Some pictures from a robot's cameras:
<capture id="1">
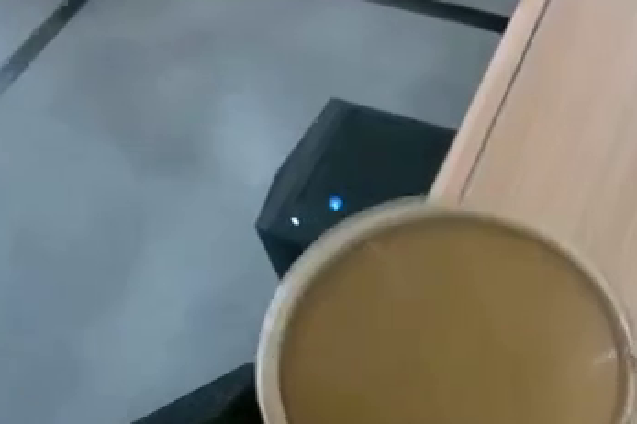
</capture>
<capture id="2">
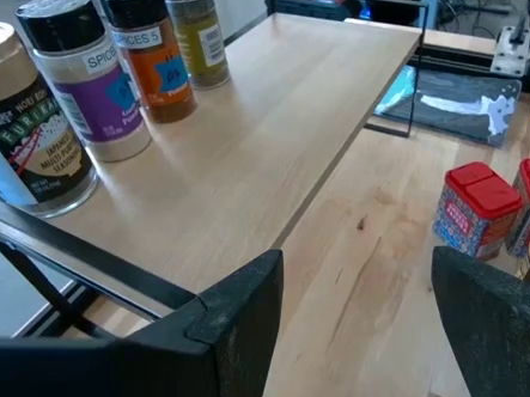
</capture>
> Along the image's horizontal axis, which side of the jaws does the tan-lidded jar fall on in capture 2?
left
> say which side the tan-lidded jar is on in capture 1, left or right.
right
